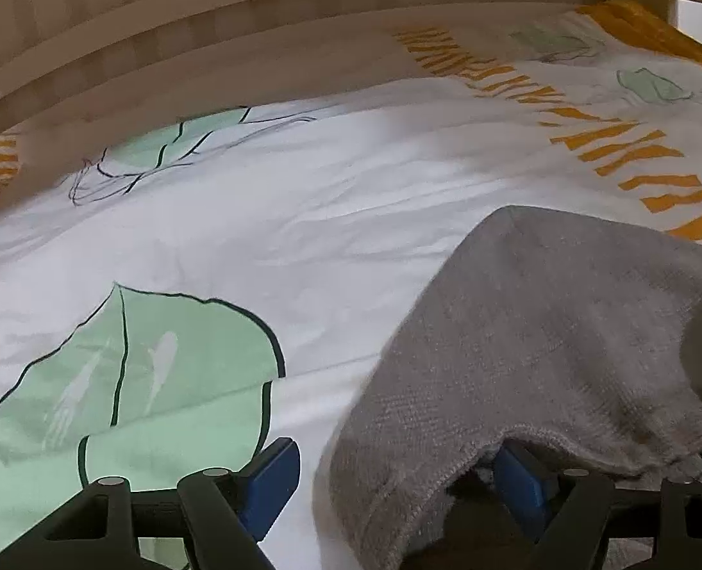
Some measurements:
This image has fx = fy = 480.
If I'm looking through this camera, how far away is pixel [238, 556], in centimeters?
6.6 centimeters.
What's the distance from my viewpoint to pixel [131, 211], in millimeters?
411 millimeters.
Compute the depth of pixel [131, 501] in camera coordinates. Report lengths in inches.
3.2 inches.
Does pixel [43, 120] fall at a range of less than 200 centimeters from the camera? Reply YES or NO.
YES.
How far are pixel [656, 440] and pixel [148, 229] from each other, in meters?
0.400 meters.
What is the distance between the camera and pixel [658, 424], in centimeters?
15.3 centimeters.
